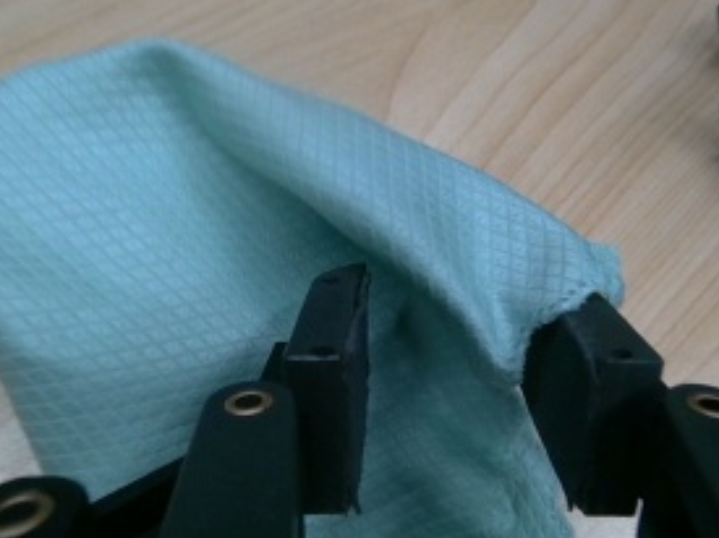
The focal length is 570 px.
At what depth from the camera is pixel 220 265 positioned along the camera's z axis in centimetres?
10.6

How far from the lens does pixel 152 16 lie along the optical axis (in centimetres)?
17.7

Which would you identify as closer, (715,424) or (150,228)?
(715,424)

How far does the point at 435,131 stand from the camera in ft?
0.542

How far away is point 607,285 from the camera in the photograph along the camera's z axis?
91 millimetres

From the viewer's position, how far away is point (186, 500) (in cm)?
5.3

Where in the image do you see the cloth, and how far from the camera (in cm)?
(163, 241), 10.2 cm

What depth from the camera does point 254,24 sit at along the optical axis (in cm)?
18.0

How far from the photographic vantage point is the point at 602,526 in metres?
0.109

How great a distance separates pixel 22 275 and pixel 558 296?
8.4 cm

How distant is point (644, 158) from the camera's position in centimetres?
16.9

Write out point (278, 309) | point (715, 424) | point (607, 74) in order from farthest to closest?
point (607, 74) > point (278, 309) > point (715, 424)

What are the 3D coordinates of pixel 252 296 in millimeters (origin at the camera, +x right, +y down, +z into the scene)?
(-20, 5, 106)

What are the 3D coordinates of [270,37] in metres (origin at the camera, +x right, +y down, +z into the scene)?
(-0.027, -0.071, 0.178)

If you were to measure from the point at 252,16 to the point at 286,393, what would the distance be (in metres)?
0.149

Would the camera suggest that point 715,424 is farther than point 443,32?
No

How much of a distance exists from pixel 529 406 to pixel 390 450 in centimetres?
2.6

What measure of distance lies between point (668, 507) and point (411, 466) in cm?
4.3
